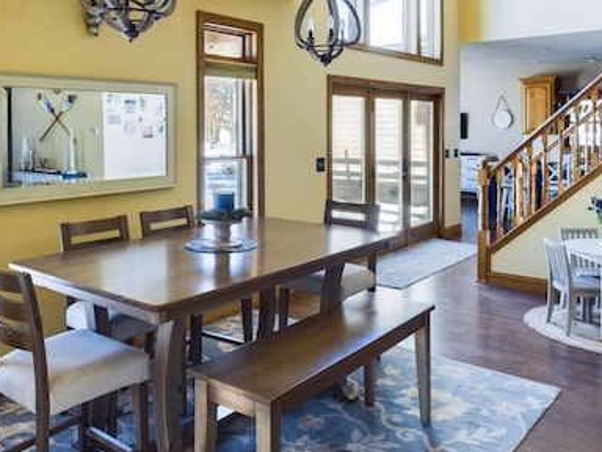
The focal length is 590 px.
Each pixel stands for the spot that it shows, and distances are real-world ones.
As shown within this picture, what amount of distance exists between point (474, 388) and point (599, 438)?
688 mm

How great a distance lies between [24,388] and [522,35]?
7262 mm

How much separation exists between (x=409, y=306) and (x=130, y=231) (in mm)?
1958

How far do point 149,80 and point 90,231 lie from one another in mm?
1302

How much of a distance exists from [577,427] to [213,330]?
2.40 metres

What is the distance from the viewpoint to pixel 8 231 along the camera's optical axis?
3266 millimetres

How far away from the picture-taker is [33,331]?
1.98m

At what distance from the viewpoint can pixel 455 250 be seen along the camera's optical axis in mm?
7328

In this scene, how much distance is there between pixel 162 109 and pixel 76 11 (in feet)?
2.88

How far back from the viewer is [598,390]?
11.7ft

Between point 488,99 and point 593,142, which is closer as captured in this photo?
point 593,142

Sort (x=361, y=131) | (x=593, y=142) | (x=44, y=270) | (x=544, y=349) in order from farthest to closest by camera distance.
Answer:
(x=361, y=131), (x=593, y=142), (x=544, y=349), (x=44, y=270)

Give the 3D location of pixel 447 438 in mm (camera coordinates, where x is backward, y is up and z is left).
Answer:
(-2975, -1009, -693)

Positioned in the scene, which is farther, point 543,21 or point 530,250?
point 543,21

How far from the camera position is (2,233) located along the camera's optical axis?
324cm

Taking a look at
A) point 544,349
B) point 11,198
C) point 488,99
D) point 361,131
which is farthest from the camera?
point 488,99

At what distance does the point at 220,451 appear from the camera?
2806 millimetres

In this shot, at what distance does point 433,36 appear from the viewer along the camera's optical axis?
7666 mm

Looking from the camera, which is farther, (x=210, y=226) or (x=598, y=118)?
(x=598, y=118)

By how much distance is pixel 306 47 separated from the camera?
11.9 ft

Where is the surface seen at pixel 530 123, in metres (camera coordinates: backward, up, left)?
(-10.87, 1.89, -4.15)

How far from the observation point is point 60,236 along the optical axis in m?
3.18

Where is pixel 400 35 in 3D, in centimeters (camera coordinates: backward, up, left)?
(-714, 235, -122)
